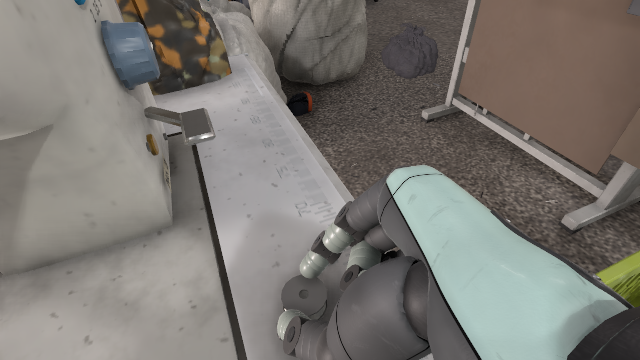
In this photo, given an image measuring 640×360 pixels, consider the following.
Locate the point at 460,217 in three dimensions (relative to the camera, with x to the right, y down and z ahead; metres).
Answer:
(0.042, 0.011, 0.098)

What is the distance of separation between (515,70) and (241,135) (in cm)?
136.8

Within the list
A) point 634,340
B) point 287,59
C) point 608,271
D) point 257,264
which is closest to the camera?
point 634,340

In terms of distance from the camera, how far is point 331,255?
0.187 meters

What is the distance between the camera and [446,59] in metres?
2.376

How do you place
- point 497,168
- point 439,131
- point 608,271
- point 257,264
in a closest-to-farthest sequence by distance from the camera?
point 257,264
point 608,271
point 497,168
point 439,131

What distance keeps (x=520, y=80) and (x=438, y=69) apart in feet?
3.276

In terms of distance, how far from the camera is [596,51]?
1.048 metres

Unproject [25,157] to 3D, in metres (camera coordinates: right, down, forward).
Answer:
(-0.147, -0.011, 0.165)

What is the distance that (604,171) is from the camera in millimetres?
1407

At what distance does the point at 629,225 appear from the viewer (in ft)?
3.888

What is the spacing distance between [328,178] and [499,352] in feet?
0.744

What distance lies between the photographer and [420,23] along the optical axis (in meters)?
3.021

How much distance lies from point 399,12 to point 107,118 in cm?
365.4

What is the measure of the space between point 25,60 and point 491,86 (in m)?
1.633

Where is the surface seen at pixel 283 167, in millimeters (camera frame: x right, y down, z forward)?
(-33, -11, 302)

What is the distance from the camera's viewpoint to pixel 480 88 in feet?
4.978

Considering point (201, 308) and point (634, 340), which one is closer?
point (634, 340)

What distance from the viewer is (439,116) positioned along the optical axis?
176.0cm

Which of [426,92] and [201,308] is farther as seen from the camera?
[426,92]

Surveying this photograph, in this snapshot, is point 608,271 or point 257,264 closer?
point 257,264

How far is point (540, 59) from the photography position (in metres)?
1.221

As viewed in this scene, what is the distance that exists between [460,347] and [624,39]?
52.27 inches
